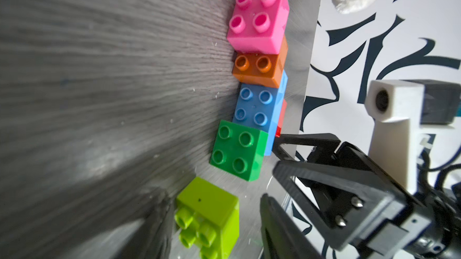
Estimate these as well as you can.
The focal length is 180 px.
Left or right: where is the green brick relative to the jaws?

right

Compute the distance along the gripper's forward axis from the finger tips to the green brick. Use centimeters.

2.8

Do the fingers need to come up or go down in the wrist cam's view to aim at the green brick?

up

